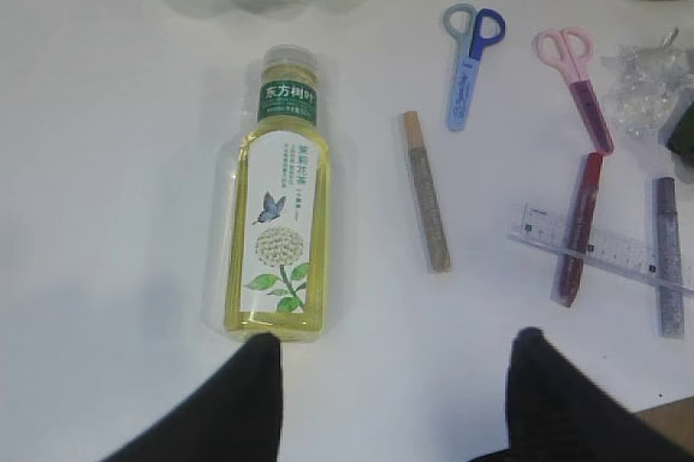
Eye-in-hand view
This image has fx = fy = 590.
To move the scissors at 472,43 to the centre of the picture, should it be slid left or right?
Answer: left
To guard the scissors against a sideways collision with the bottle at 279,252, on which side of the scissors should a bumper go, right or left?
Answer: left
